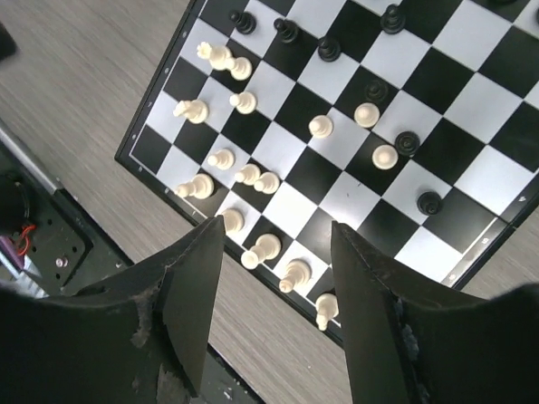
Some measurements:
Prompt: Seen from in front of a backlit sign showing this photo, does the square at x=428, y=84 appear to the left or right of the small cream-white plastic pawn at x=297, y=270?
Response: right

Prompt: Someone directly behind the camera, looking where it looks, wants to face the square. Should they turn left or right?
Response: right

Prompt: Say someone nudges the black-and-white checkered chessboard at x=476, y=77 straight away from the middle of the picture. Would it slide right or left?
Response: right

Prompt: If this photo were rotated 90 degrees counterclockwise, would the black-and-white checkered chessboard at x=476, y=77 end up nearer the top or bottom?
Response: top

